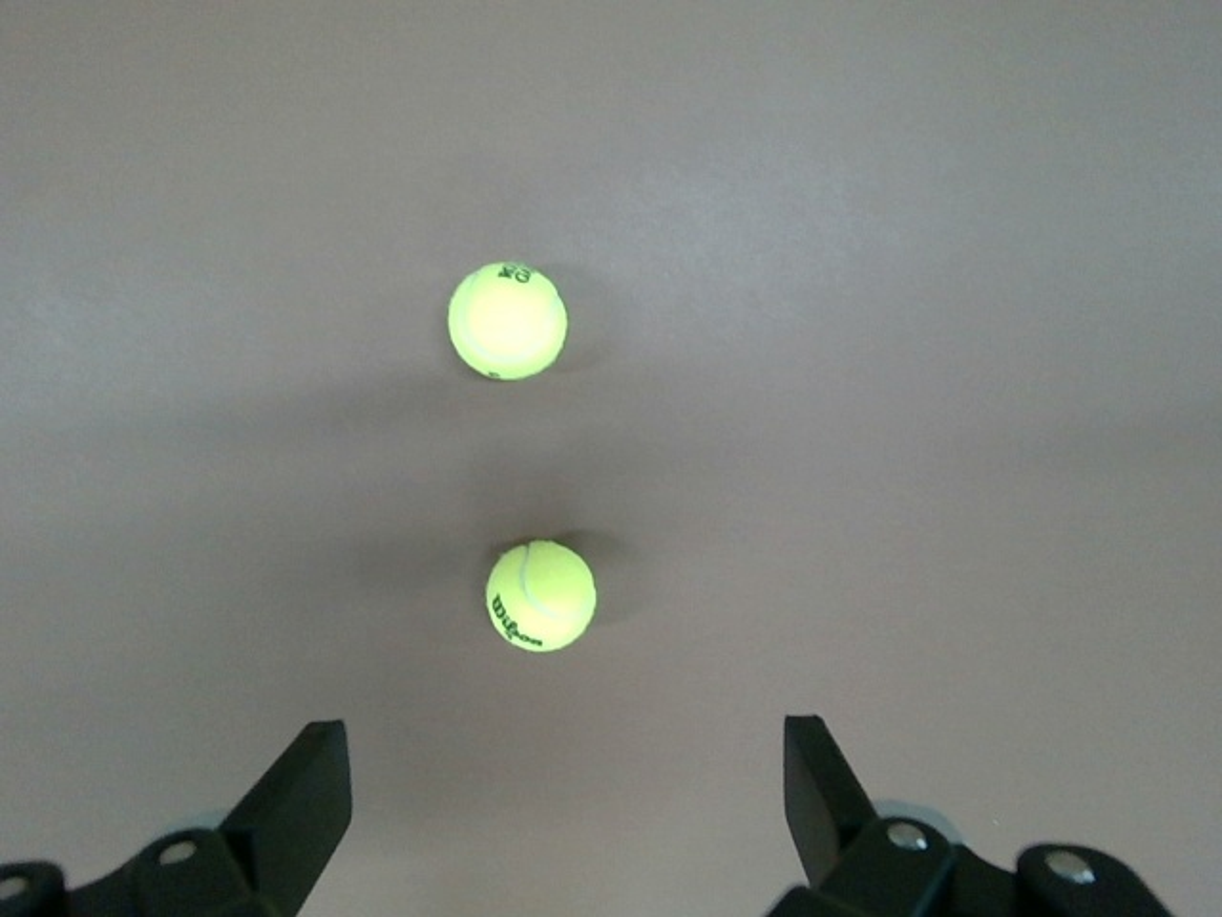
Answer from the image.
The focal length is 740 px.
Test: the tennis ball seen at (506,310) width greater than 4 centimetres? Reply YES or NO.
YES
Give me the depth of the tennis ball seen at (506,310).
40.3 centimetres
